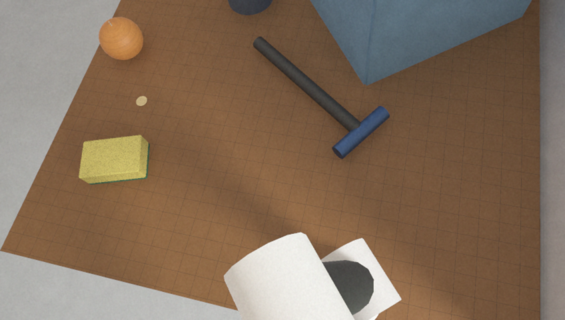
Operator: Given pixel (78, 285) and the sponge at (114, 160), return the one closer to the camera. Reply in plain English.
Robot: For pixel (78, 285) versus the sponge at (114, 160), closer to the camera is the sponge at (114, 160).
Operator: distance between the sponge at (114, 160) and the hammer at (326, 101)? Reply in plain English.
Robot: In the real scene, the sponge at (114, 160) and the hammer at (326, 101) are separated by 14.8in, point to point.
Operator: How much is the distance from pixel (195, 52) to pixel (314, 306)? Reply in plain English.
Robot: Between pixel (195, 52) and pixel (314, 306), the distance is 26.2in.
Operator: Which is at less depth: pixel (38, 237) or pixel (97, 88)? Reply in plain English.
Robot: For pixel (38, 237) versus pixel (97, 88), closer to the camera is pixel (38, 237).
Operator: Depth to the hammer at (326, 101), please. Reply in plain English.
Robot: The distance between the camera and the hammer at (326, 101) comes out to 27.4in.
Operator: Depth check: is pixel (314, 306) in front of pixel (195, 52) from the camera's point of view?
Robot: yes
